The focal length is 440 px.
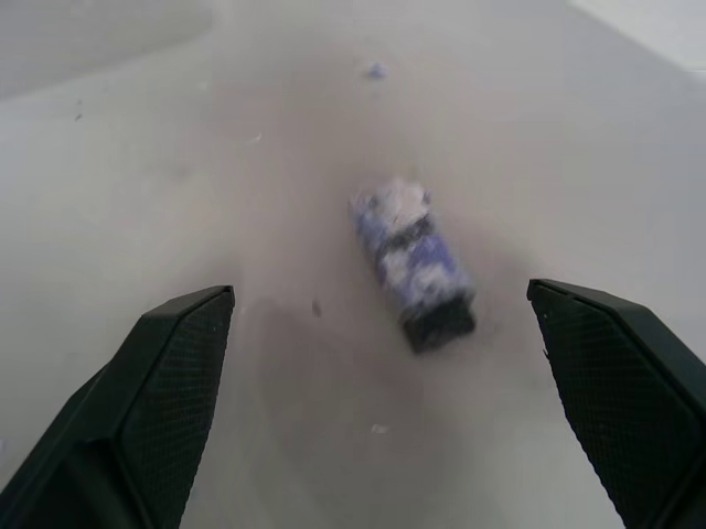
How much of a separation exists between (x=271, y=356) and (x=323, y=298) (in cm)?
2.0

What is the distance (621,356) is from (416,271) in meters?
0.044

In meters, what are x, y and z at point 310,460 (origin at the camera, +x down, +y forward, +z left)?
(0.040, 0.088, 0.007)

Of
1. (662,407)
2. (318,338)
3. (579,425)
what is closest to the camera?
(662,407)

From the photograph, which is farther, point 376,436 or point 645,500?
point 376,436

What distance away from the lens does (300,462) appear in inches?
3.42

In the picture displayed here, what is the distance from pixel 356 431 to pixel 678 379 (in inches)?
2.31

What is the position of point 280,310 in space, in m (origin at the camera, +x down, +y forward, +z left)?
(0.012, 0.110, 0.017)

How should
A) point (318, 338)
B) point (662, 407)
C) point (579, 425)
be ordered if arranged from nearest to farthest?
point (662, 407) < point (579, 425) < point (318, 338)

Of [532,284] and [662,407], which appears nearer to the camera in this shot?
[662,407]

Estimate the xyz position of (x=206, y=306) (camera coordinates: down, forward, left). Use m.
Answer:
(0.008, 0.084, 0.027)

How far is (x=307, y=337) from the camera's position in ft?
0.349

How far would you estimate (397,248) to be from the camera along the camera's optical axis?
0.102m

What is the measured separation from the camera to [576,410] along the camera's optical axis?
0.083 meters

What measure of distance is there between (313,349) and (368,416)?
0.021m

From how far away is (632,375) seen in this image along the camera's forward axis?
2.62 inches

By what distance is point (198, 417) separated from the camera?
3.04 inches

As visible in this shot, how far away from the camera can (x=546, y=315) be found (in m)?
0.094

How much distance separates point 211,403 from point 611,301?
78 millimetres

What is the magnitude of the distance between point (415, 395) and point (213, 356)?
0.045 meters

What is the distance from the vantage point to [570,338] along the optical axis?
0.084m

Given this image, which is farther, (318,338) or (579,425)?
(318,338)

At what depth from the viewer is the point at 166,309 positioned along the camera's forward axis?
78 millimetres
